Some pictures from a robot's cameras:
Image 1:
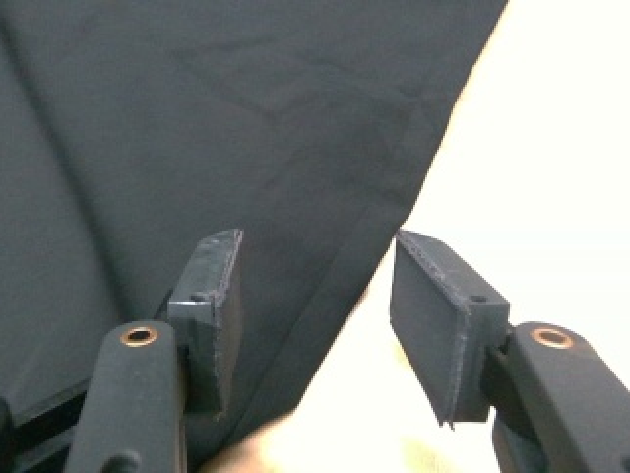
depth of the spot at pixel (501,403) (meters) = 0.070
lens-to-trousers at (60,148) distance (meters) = 0.179
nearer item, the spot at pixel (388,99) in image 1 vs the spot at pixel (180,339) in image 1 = spot at pixel (180,339) in image 1
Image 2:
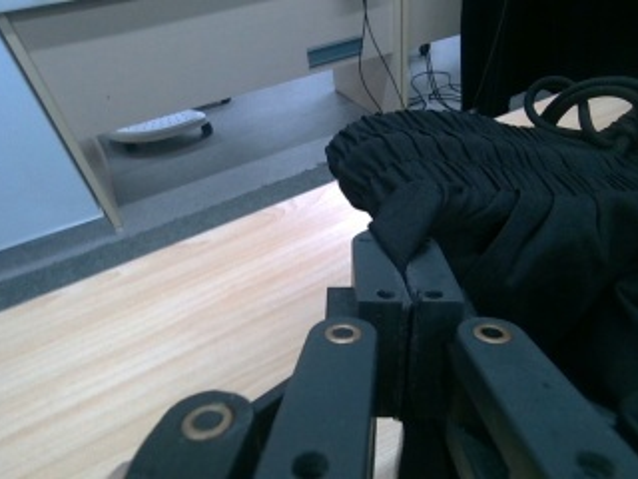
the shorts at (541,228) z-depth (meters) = 0.139
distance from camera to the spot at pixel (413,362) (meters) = 0.081
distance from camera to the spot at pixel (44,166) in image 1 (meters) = 0.176
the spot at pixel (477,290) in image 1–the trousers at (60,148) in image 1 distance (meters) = 0.180
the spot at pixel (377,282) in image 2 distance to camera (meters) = 0.087
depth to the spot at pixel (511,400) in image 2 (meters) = 0.055
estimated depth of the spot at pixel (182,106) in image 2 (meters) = 1.379
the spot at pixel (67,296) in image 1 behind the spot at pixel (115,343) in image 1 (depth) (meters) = 0.087
